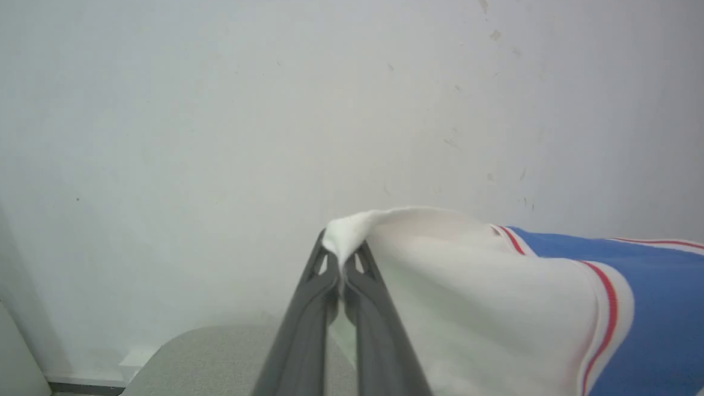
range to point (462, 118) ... 52.7 centimetres
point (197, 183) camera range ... 57.6 centimetres
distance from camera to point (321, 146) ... 54.9 centimetres
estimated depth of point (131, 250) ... 63.1 centimetres
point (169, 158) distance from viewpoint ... 56.1 centimetres
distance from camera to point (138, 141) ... 55.1 centimetres
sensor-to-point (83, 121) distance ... 53.9 centimetres
